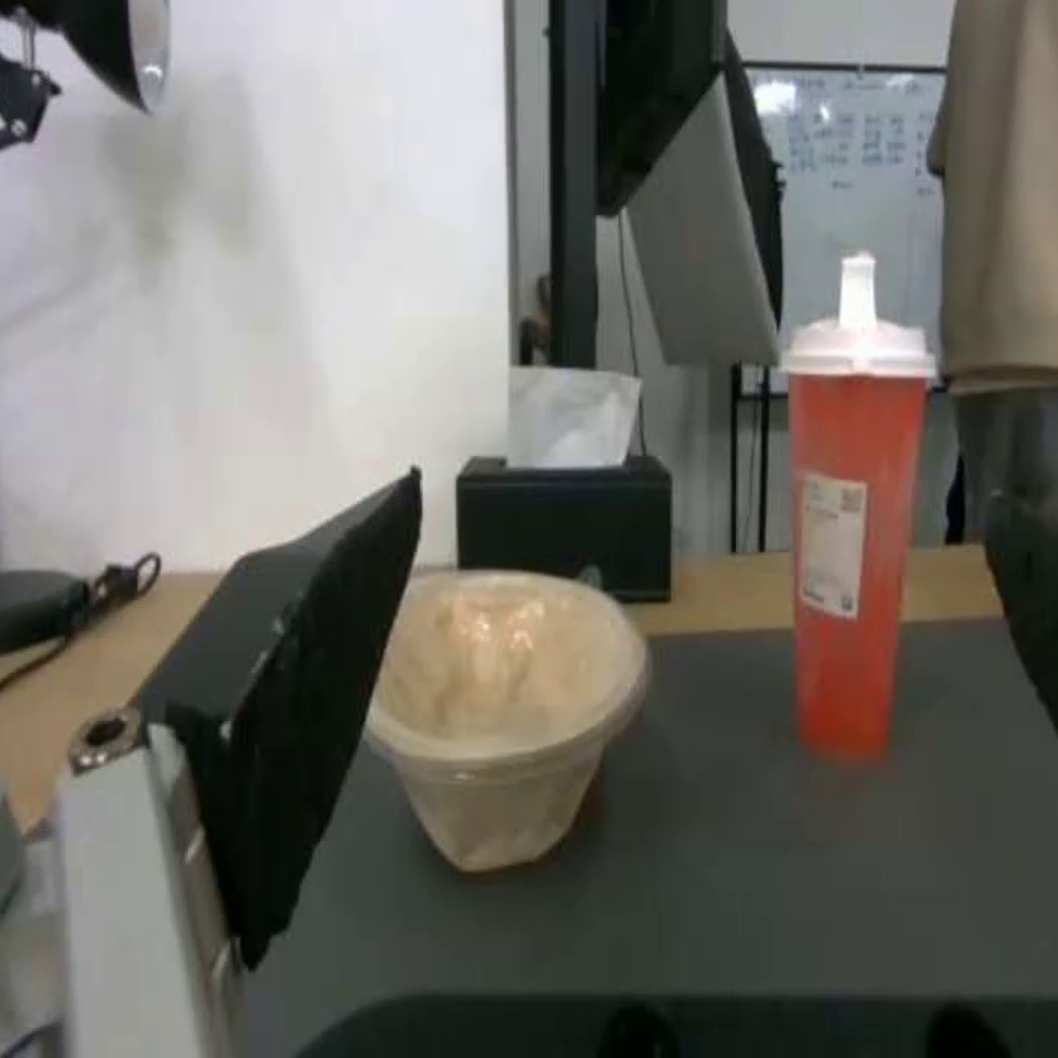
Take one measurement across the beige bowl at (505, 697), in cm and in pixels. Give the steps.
Physical size ≈ 16.8 cm
Edges: (451, 861), (546, 577)
Size in the image = √((546 - 451)² + (861 - 577)²) = 299 px
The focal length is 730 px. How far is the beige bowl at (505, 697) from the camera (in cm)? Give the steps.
Distance from the camera = focal length · physical size / size in the image = 730 · 16.8 / 299 = 41.0 cm
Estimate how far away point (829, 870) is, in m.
0.339
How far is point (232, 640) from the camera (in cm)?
8.8
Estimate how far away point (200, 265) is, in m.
0.761
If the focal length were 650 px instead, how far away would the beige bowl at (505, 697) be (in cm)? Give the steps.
Distance from the camera = focal length · physical size / size in the image = 650 · 16.8 / 299 = 36.5 cm
